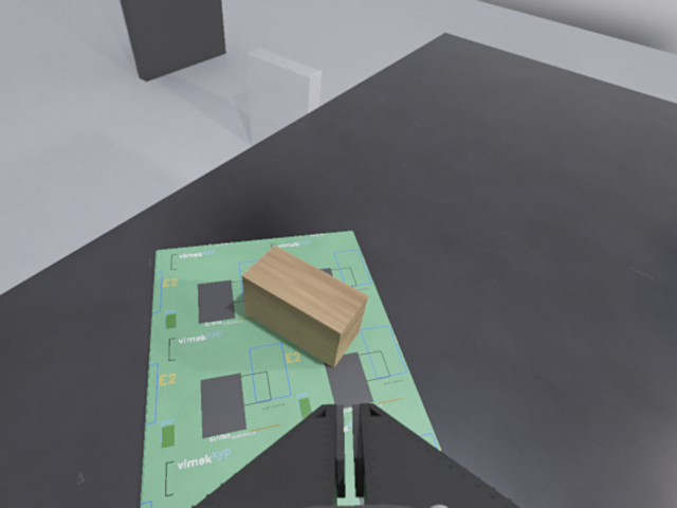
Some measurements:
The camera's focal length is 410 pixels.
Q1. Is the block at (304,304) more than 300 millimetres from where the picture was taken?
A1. no

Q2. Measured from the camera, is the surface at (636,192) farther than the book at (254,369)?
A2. yes

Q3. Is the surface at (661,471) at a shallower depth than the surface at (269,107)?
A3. yes

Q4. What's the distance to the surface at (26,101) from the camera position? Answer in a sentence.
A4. The distance from the camera to the surface at (26,101) comes out to 1806 millimetres.

